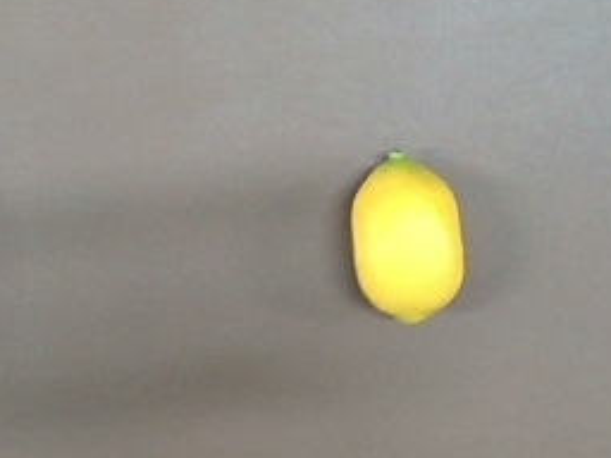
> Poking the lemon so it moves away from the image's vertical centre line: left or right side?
left
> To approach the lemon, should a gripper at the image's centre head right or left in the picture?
right
